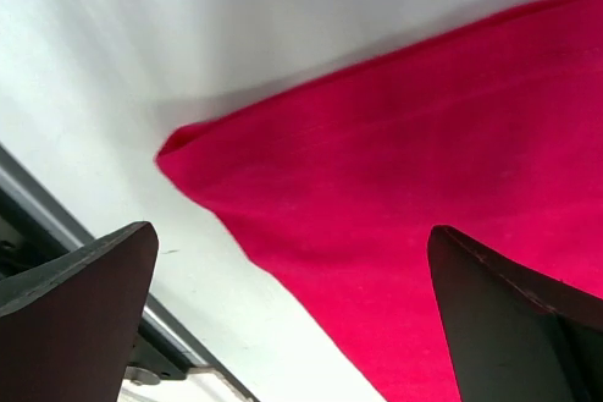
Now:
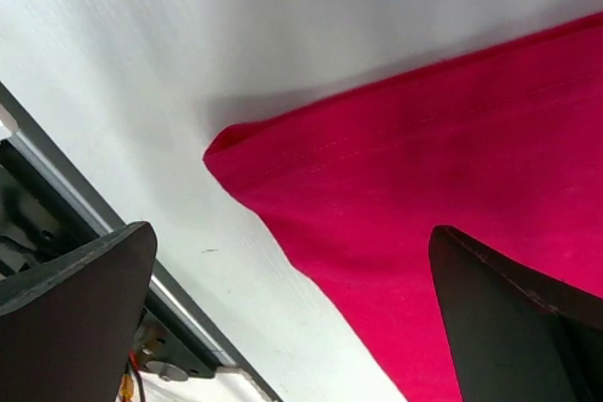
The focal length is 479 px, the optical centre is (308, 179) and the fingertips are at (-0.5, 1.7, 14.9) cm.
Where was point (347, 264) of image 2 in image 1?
[304, 257]
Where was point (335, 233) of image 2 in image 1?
[288, 227]
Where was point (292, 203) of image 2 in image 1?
[247, 199]
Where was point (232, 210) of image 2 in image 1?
[188, 210]
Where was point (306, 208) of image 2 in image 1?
[262, 204]
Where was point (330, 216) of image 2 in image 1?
[285, 211]
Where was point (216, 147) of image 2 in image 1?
[167, 148]
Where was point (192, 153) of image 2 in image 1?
[144, 155]
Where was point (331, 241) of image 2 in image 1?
[285, 235]
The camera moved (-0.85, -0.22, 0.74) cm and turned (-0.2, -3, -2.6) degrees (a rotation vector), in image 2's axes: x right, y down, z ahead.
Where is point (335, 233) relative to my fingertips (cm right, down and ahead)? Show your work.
Match in image 1: (288, 227)
Lens distortion: small
Without the rotation = (288, 227) rotated by (0.2, 3, 2.6) degrees = (311, 225)
Disparity in x = 311 − 335 = -24 px
Pixels from centre = 311 − 308 = 3 px
Depth = (focal length × move right − pixels from centre × move ahead) / disparity = (479 × (-0.85) − 3 × 0.74) / (-24) = (-407.15 − 2.22) / (-24) = -409.37 / (-24) = 17.1 cm
Right of the camera = (x − centre x) × depth / focal length = (335 − 308) × 17.1 / 479 = 1.0 cm
Down from the camera = (y − centre y) × depth / focal length = (233 − 179) × 17.1 / 479 = 1.9 cm
From the fingertips = (right, down, depth) − fingertips = (1.0, 1.9, 17.1) − (-0.5, 1.7, 14.9) = (1.5, 0.2, 2.2) cm
Would the fingertips close on that exact spot? maybe
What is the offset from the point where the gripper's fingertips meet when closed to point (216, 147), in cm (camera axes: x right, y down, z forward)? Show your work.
Match in image 1: (167, 148)
Lens distortion: small
Without the rotation = (167, 148) rotated by (0.2, 3, 2.6) degrees = (195, 141)
Disparity in x = 195 − 216 = -21 px
Pixels from centre = 195 − 308 = -113 px
Depth = (focal length × move right − pixels from centre × move ahead) / disparity = (479 × (-0.85) − (-113) × 0.74) / (-21) = (-407.15 − (-83.62)) / (-21) = -323.53 / (-21) = 15.4 cm
Right of the camera = (x − centre x) × depth / focal length = (216 − 308) × 15.4 / 479 = -3.0 cm
Down from the camera = (y − centre y) × depth / focal length = (147 − 179) × 15.4 / 479 = -1.0 cm
From the fingertips = (right, down, depth) − fingertips = (-3.0, -1.0, 15.4) − (-0.5, 1.7, 14.9) = (-2.5, -2.7, 0.5) cm
Would the fingertips close on that exact spot? no
